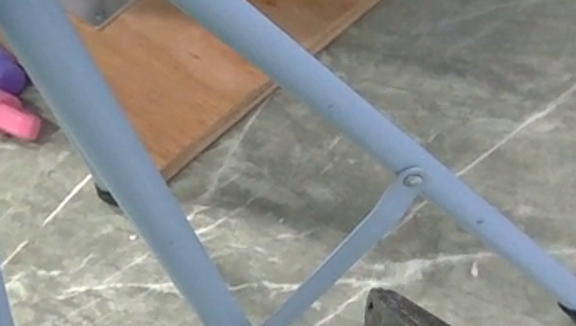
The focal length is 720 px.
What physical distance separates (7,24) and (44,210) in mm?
321

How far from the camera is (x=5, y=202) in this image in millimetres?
506

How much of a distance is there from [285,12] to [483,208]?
0.996 ft

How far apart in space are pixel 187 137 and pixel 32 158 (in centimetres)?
13.4

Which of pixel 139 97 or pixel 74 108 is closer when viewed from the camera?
pixel 74 108

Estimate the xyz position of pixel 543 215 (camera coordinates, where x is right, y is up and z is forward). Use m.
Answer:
(0.133, -0.028, 0.399)

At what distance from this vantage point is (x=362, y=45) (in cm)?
52.1

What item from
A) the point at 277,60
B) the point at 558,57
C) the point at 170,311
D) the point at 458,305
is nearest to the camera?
the point at 277,60

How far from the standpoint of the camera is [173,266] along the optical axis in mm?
278

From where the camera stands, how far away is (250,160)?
475mm

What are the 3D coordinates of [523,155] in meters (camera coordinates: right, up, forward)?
(0.130, 0.003, 0.427)

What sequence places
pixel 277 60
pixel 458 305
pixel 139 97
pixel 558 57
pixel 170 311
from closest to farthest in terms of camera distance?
pixel 277 60 → pixel 458 305 → pixel 170 311 → pixel 558 57 → pixel 139 97

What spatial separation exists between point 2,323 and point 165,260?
8.7cm

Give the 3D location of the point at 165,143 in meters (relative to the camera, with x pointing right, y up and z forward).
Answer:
(-0.084, 0.013, 0.486)

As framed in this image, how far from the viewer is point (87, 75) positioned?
21.6 centimetres

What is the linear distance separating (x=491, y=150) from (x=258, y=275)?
0.498 feet

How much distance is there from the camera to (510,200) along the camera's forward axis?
1.345ft

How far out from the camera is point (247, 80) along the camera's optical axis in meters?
0.506

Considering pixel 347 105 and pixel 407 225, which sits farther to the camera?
pixel 407 225

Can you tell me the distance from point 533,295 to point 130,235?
0.239m

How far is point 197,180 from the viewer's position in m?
0.475

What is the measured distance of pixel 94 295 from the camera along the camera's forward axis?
43.2 cm
